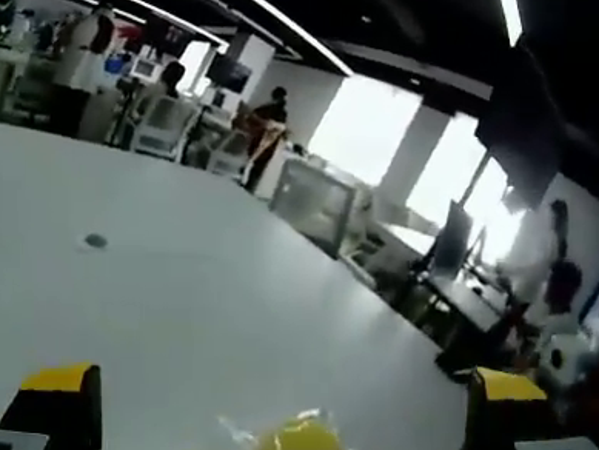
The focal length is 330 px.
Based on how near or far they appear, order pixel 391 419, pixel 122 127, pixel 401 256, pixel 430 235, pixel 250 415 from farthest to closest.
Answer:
pixel 430 235 > pixel 122 127 > pixel 401 256 > pixel 391 419 > pixel 250 415

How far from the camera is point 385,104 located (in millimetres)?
5304

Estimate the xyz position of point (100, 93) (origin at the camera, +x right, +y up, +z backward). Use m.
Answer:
(-1.756, 1.170, -2.335)

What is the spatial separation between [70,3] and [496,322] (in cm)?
799.3

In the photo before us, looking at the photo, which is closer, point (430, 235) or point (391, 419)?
point (391, 419)

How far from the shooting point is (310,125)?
6.094 meters

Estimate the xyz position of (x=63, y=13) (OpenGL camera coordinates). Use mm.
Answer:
(-4795, 4362, -4289)

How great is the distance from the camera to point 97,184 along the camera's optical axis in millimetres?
633

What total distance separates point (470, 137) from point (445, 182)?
2.707ft

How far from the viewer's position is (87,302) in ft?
1.097

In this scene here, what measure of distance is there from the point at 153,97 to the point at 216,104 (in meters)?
1.430

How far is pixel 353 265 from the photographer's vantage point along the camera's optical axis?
158.2 centimetres

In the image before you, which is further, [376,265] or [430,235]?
[430,235]

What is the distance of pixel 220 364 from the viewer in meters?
0.375

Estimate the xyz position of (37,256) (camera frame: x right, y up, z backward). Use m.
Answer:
(-0.358, -0.045, -0.340)

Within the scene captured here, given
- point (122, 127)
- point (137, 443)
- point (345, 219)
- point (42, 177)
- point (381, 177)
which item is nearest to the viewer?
point (137, 443)

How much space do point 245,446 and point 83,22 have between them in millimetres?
2705

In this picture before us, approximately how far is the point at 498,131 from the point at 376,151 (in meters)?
4.715

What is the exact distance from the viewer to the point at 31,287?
29.0 centimetres

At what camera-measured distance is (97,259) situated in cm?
42.0

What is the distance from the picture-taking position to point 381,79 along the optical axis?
5.370 meters

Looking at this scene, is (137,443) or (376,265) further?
(376,265)

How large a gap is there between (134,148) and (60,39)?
45.51 inches
